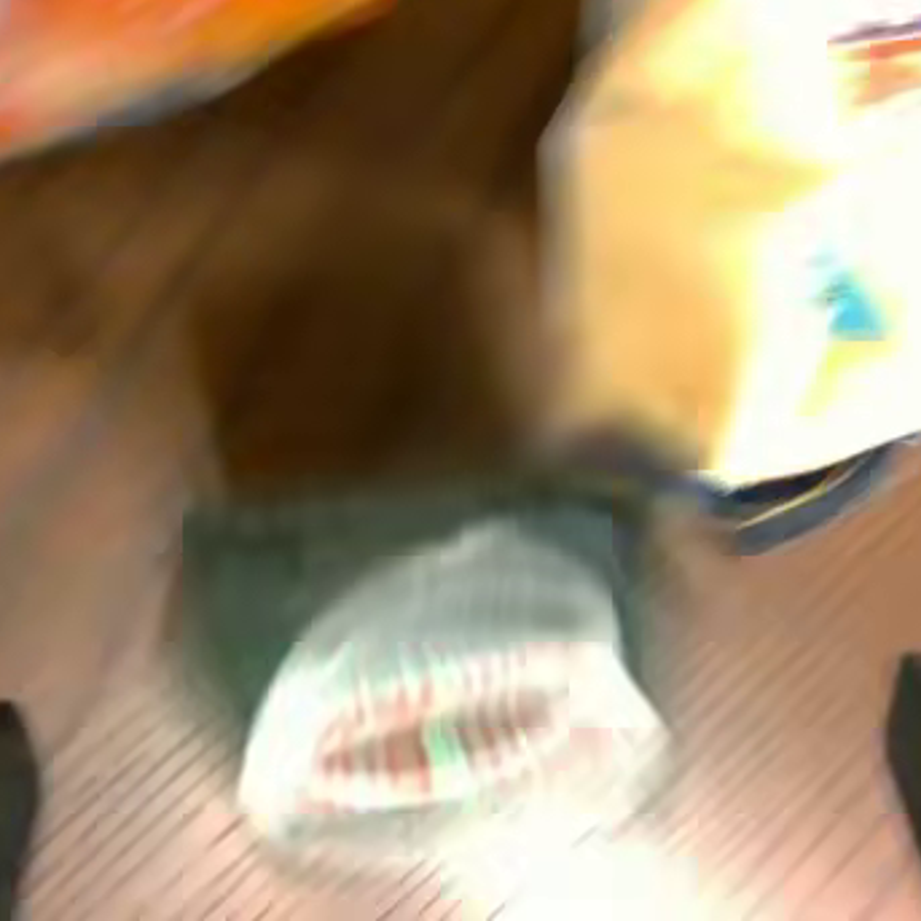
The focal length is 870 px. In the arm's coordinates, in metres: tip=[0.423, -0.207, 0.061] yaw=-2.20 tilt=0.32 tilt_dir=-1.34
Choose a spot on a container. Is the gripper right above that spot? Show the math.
Container: pixel (441, 707)
Going straight down, the gripper lands at: (387, 639)
Error right in the picture ≈ 0.008 m
Error up in the picture ≈ -0.009 m
Picture right, in the arm's axes = (cos(yaw), sin(yaw)) = (cos(-2.20), sin(-2.20)) = (-0.589, -0.808)
Picture up, in the arm's axes = (-sin(yaw), cos(yaw)) = (0.808, -0.589)
Move = error right · picture right + error up · picture up = 0.008 · (-0.589, -0.808) + (-0.009) · (0.808, -0.589) = (-0.012, -0.001) m
Goal = tip + move = (0.423, -0.207) + (-0.012, -0.001) = (0.411, -0.208) m
Length of the move = √((-0.012)² + (-0.001)²) = 0.012 m
Lined up (within 0.02 m)? 0.012 < 0.02, so yes
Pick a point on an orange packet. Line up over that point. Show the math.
Orange packet: pixel (92, 33)
Going straight down, the gripper lands at: (387, 639)
Error right in the picture ≈ -0.036 m
Error up in the picture ≈ 0.082 m
Picture right, in the arm's axes = (cos(yaw), sin(yaw)) = (cos(-2.20), sin(-2.20)) = (-0.589, -0.808)
Picture up, in the arm's axes = (-sin(yaw), cos(yaw)) = (0.808, -0.589)
Move = error right · picture right + error up · picture up = -0.036 · (-0.589, -0.808) + 0.082 · (0.808, -0.589) = (0.087, -0.019) m
Goal = tip + move = (0.423, -0.207) + (0.087, -0.019) = (0.510, -0.226) m
Length of the move = √(0.087² + (-0.019)²) = 0.089 m
Lined up before moving (within 0.02 m)? 0.089 ≥ 0.02, so no
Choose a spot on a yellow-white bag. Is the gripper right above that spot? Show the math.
Yellow-white bag: pixel (871, 197)
Going straight down, the gripper lands at: (387, 639)
Error right in the picture ≈ 0.066 m
Error up in the picture ≈ 0.062 m
Picture right, in the arm's axes = (cos(yaw), sin(yaw)) = (cos(-2.20), sin(-2.20)) = (-0.589, -0.808)
Picture up, in the arm's axes = (-sin(yaw), cos(yaw)) = (0.808, -0.589)
Move = error right · picture right + error up · picture up = 0.066 · (-0.589, -0.808) + 0.062 · (0.808, -0.589) = (0.011, -0.090) m
Goal = tip + move = (0.423, -0.207) + (0.011, -0.090) = (0.434, -0.297) m
Length of the move = √(0.011² + (-0.090)²) = 0.091 m
Lined up (within 0.02 m)? 0.091 ≥ 0.02, so no
